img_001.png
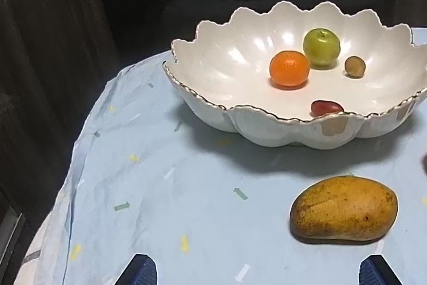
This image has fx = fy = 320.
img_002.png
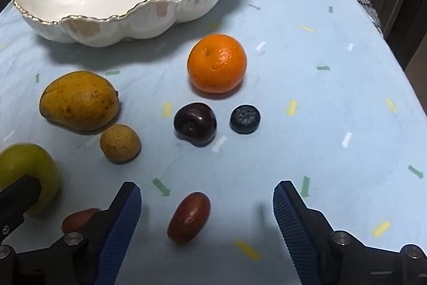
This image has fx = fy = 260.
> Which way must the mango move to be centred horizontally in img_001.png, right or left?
Left.
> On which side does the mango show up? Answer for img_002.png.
Left.
